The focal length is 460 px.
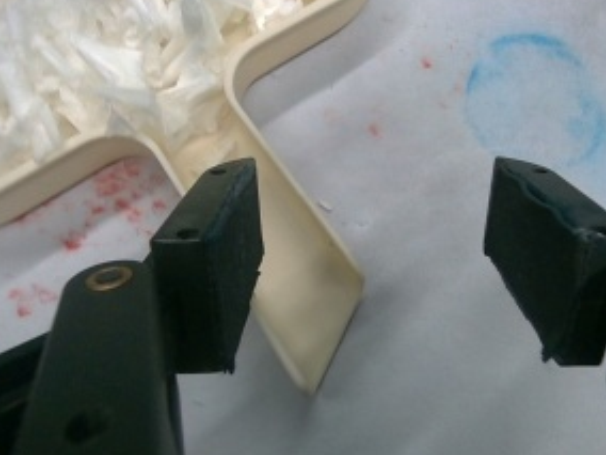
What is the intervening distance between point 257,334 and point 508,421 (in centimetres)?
7.1

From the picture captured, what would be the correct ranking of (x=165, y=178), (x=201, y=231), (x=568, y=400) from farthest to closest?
(x=165, y=178) > (x=568, y=400) > (x=201, y=231)

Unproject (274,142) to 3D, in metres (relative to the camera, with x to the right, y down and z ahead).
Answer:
(-0.008, -0.026, 0.141)

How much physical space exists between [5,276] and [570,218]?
0.141 m

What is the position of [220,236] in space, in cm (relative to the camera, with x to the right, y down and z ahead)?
(-1.2, 0.1, 7.4)

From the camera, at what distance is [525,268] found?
0.081 meters

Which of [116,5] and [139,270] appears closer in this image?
[139,270]

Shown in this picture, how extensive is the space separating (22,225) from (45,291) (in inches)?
0.83

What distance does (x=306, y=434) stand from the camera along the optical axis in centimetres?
12.0

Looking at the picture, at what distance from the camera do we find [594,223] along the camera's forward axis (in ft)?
0.220

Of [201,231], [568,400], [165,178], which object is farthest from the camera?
[165,178]

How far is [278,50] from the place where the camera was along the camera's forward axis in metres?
0.139

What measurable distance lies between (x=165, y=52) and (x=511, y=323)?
0.121 m

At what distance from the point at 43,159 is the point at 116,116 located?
24 mm

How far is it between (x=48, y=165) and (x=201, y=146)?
0.130ft

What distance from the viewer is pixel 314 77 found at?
146 millimetres

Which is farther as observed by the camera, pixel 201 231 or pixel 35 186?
pixel 35 186

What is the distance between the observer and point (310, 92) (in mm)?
145

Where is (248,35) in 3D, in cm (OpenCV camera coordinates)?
(-1.6, -5.7, 13.9)

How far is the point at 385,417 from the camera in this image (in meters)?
0.119

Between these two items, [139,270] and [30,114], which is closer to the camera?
[139,270]

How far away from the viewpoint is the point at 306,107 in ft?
0.471

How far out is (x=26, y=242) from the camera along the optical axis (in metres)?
0.138
